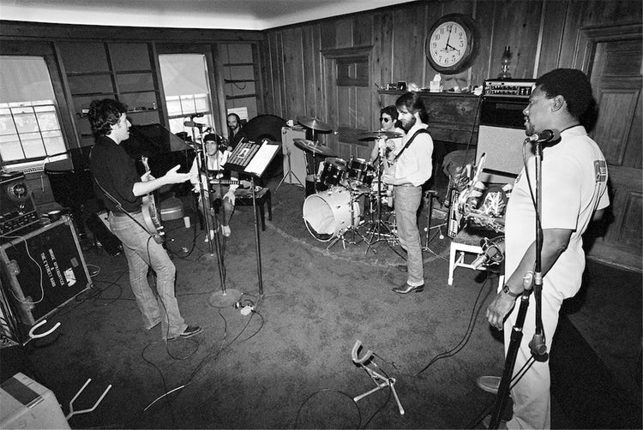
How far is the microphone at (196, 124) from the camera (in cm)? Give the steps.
Opposite edges: (183, 123), (206, 125)
Actual span across the view ≈ 20.6 cm
Span in pixels = √((206 − 183)² + (125 − 123)²) = 23 px
Focal length ≈ 360 px
Depth = focal length × actual span ÷ span in pixels = 360 × 20.6 ÷ 23 = 322.4 cm
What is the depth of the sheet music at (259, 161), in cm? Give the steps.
Opposite edges: (274, 142), (251, 174)
Actual span across the view ≈ 33.4 cm
Span in pixels = √((274 − 251)² + (174 − 142)²) = 39 px
Depth = focal length × actual span ÷ span in pixels = 360 × 33.4 ÷ 39 = 308.3 cm
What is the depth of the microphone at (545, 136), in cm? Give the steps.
Opposite edges: (526, 138), (560, 137)
Actual span across the view ≈ 13.8 cm
Span in pixels = √((560 − 526)² + (138 − 137)²) = 34 px
Depth = focal length × actual span ÷ span in pixels = 360 × 13.8 ÷ 34 = 146.1 cm
